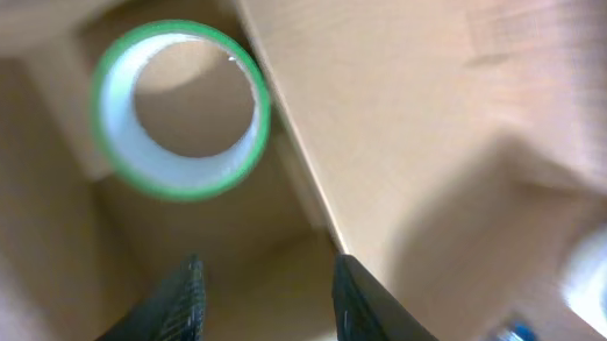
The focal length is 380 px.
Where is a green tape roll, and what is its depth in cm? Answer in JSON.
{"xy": [178, 177], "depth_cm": 22.0}
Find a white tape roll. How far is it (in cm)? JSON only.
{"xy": [605, 272], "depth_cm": 26.9}
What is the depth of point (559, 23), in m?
0.24
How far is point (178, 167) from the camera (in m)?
0.23
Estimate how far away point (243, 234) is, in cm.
26.2
